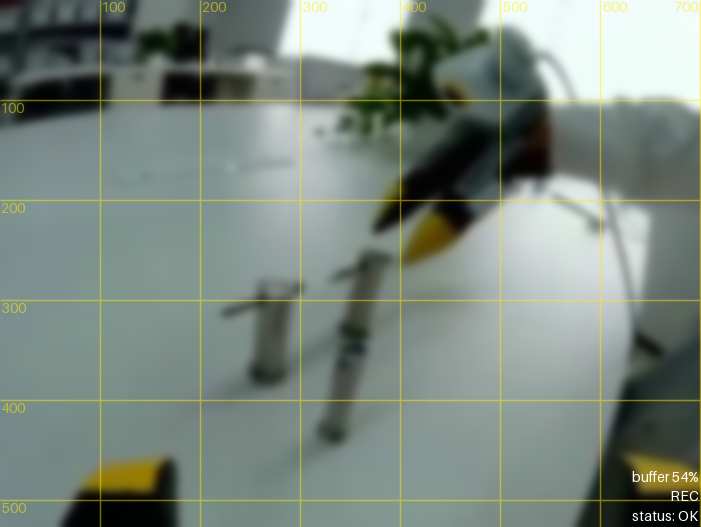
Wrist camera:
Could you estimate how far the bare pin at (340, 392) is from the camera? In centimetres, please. 18.4
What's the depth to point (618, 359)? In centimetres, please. 33.1
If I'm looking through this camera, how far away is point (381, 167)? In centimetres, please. 73.9
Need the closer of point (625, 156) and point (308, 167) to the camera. point (625, 156)
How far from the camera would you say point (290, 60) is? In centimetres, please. 376.8
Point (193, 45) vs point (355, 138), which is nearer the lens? point (355, 138)
